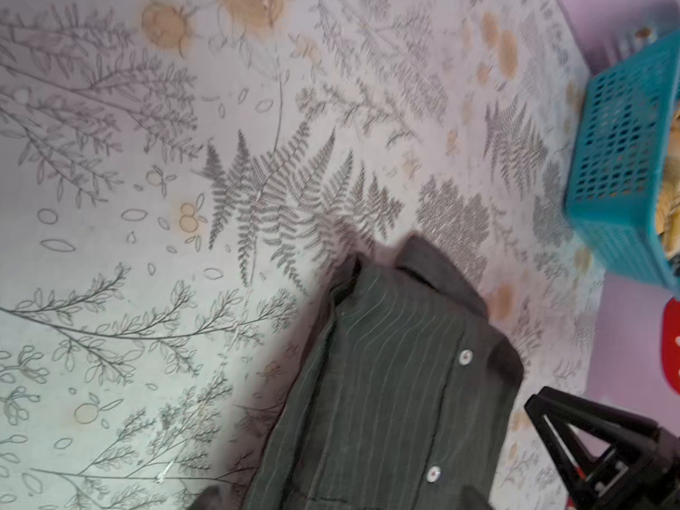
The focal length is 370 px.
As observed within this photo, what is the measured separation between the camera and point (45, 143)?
0.494 feet

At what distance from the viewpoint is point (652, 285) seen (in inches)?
25.24

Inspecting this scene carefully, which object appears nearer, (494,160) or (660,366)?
(494,160)

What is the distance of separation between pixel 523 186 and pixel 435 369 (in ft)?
0.827

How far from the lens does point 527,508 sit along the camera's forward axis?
1.625 ft

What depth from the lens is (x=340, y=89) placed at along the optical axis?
24.7 centimetres

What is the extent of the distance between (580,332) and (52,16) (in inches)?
27.29

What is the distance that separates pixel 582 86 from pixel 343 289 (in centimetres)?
48.8

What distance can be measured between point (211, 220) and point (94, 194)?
50 mm

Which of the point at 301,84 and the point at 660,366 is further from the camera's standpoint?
the point at 660,366

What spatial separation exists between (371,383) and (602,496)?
17.0 centimetres

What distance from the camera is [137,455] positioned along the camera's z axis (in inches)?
6.83

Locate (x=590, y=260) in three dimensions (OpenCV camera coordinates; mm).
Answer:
(398, 11, 593)

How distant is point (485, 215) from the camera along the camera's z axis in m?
0.374

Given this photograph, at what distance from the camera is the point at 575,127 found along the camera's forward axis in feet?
1.688

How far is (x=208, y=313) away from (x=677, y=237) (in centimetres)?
60.1

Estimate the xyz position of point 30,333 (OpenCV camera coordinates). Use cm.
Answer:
(-12.3, 2.9, 14.8)

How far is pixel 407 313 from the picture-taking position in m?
0.248

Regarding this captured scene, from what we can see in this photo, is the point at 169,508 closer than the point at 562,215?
Yes

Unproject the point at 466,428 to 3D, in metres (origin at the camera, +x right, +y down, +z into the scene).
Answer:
(0.106, 0.137, 0.301)

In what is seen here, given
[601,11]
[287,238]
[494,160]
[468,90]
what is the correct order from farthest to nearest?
[601,11]
[494,160]
[468,90]
[287,238]

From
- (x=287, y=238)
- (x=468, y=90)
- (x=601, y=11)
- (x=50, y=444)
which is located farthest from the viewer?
(x=601, y=11)

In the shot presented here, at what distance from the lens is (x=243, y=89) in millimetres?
204
